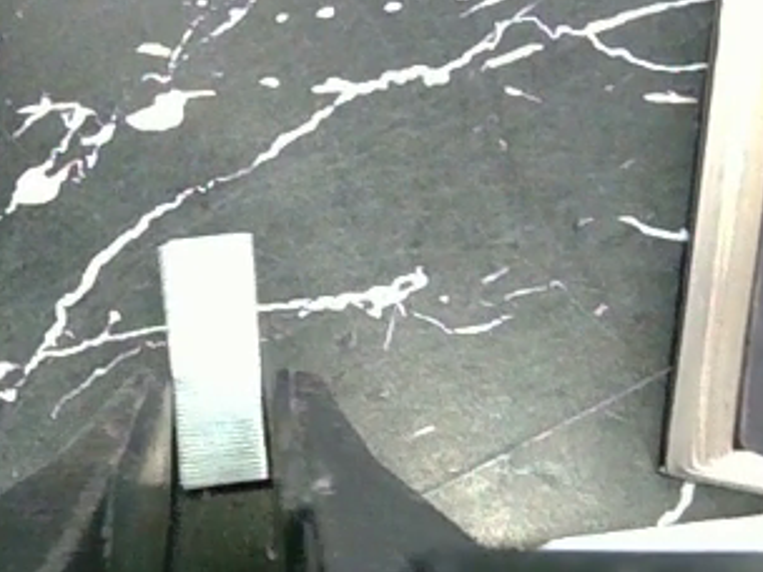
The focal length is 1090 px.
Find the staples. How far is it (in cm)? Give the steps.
Position in the image: (214, 322)
Opposite edges: (204, 235), (227, 485)
Apparent span = √((227 - 204)² + (485 - 235)²) = 251 px
True span ≈ 3.4 cm
Distance = focal length · true span / apparent span = 1090 · 3.4 / 251 = 14.8 cm
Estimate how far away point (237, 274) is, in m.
0.15
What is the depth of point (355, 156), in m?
0.17
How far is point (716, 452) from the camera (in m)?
0.13
